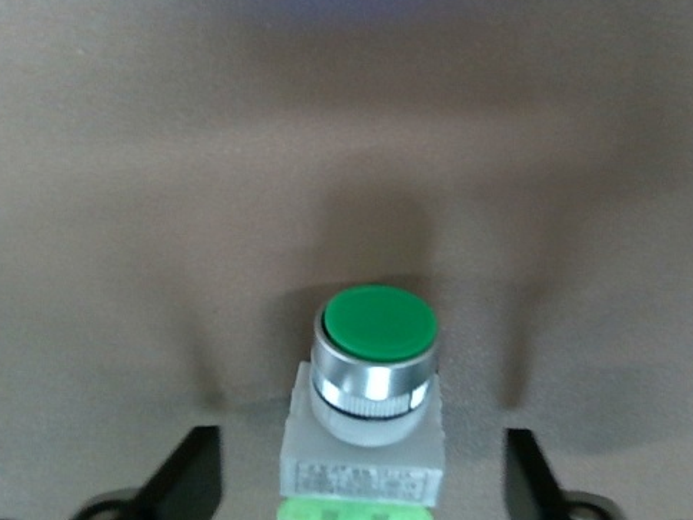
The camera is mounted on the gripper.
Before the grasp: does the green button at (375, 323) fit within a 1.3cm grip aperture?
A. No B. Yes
A
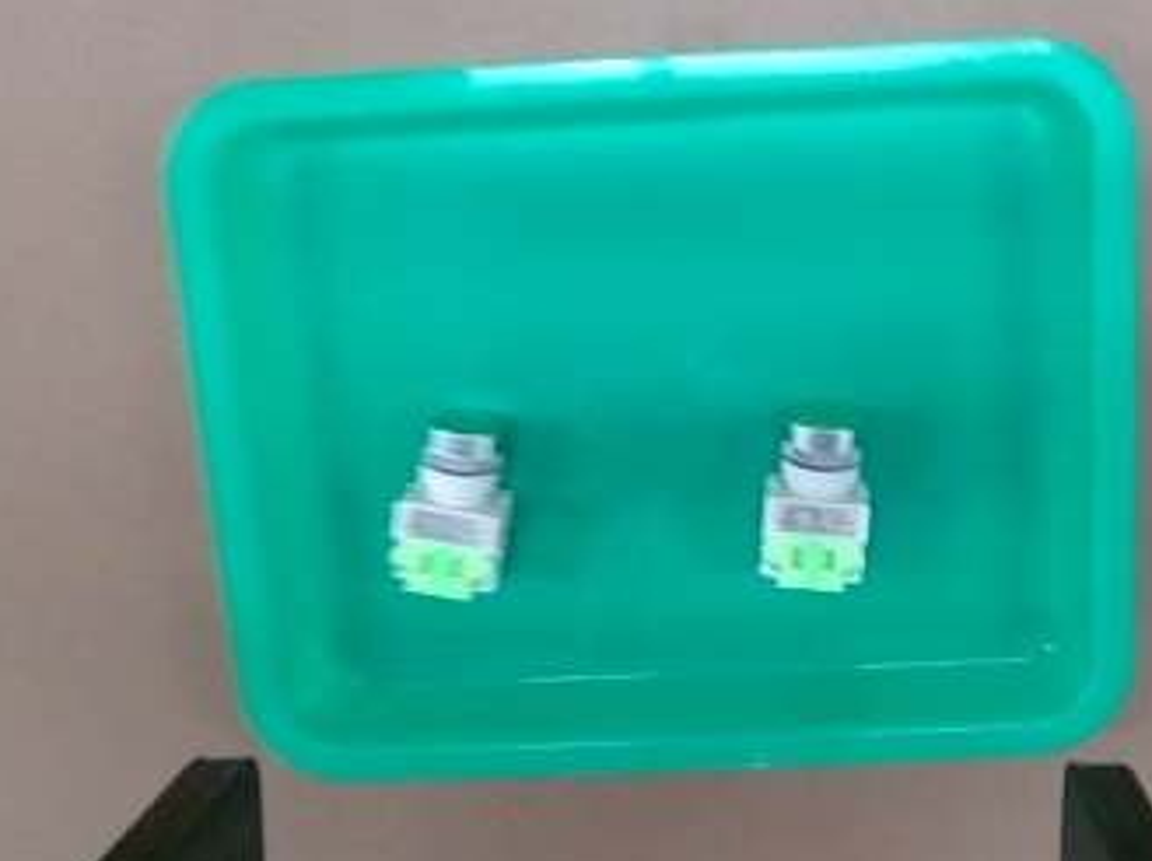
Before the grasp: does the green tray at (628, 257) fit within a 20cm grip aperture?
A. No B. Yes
A
